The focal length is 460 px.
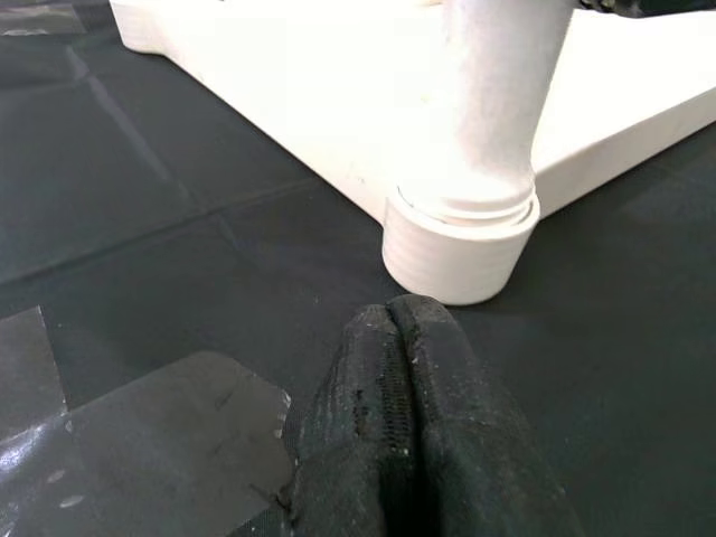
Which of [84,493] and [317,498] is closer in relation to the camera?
[317,498]

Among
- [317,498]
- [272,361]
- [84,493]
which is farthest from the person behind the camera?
[272,361]

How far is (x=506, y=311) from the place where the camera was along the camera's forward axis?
0.176 metres

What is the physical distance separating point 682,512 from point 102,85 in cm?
37.1

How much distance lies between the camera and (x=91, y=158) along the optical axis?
0.238 meters

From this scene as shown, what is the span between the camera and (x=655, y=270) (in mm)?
200

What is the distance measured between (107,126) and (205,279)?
15.0cm

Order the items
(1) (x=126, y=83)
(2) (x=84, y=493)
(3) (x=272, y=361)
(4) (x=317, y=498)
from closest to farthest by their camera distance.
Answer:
1. (4) (x=317, y=498)
2. (2) (x=84, y=493)
3. (3) (x=272, y=361)
4. (1) (x=126, y=83)

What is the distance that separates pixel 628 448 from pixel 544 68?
114 millimetres

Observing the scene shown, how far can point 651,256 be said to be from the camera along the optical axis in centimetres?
20.6

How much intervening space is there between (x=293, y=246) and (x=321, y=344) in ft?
0.174

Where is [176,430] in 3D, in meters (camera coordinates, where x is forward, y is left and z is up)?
(0.131, 0.054, -0.047)

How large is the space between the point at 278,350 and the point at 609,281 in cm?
14.0

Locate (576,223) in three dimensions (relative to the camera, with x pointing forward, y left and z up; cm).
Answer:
(22.1, -10.4, 2.2)

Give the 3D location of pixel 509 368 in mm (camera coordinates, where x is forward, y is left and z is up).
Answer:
(157, -51, -35)

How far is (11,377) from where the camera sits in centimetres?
14.1

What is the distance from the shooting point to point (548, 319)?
0.175m

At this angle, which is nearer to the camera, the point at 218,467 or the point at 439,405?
the point at 439,405

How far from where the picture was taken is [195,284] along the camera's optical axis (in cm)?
17.5

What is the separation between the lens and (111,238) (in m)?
0.192

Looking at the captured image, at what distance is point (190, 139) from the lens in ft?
0.841

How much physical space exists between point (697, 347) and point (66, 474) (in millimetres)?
213

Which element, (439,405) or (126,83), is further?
(126,83)
